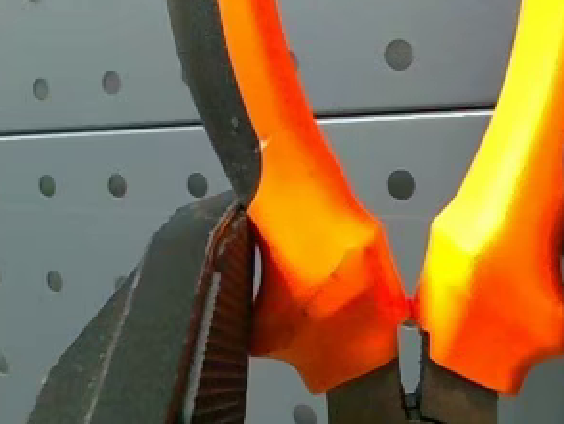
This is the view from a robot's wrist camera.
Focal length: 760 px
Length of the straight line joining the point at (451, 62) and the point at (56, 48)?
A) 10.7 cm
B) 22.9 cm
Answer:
A
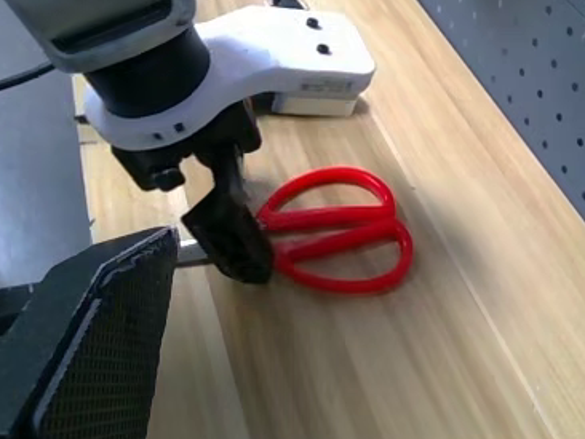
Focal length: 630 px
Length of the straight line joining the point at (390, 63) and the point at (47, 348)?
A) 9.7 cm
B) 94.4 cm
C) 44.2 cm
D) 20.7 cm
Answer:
C
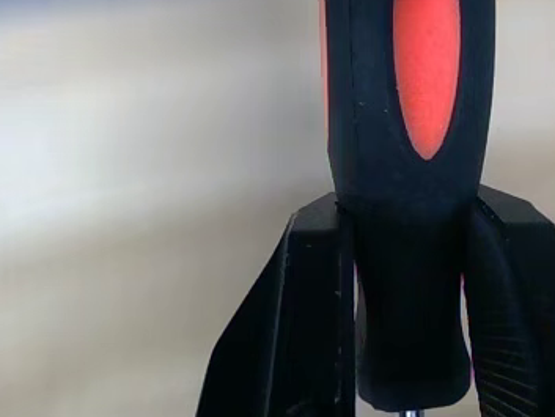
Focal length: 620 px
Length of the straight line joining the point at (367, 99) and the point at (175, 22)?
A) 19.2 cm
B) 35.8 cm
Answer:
A
